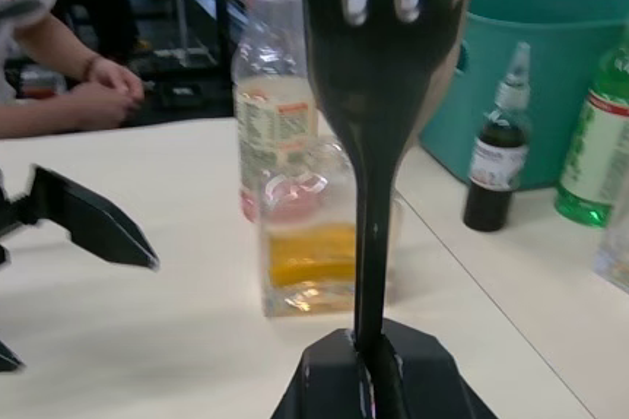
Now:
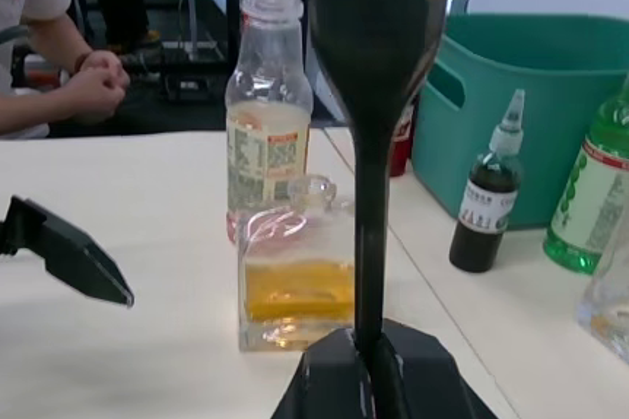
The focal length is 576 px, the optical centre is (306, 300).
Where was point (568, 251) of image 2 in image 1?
[580, 206]
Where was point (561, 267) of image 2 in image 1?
[573, 222]
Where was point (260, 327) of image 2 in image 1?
[283, 293]
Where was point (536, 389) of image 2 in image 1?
[560, 335]
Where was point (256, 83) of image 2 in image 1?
[263, 55]
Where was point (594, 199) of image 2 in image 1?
[603, 150]
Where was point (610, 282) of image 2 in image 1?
[625, 230]
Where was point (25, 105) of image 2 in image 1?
[29, 113]
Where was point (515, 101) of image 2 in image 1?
[520, 54]
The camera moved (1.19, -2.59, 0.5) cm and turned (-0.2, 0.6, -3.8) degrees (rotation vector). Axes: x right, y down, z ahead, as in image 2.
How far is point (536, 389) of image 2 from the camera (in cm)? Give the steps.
Same point in image 1: (560, 335)
Lens distortion: small
Corrected for the turn = (560, 335) rotated by (0.2, -0.6, 3.8) degrees = (550, 349)
Shift in y = 349 - 389 = -40 px
Pixels from centre = 349 - 300 = 49 px
Depth = (focal length · move down - pixels from centre · move ahead) / shift = (576 · (-2.59) - 49 · 0.5) / (-40) = (-1491.84 - 24.5) / (-40) = -1516.34 / (-40) = 37.9 cm
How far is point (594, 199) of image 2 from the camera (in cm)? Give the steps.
Same point in image 1: (603, 150)
Lens distortion: small
Corrected for the turn = (603, 150) rotated by (0.2, -0.6, 3.8) degrees = (605, 168)
Shift in y = 168 - 199 = -31 px
Pixels from centre = 168 - 300 = -132 px
Depth = (focal length · move down - pixels from centre · move ahead) / shift = (576 · (-2.59) - (-132) · 0.5) / (-31) = (-1491.84 - (-66)) / (-31) = -1425.84 / (-31) = 46.0 cm
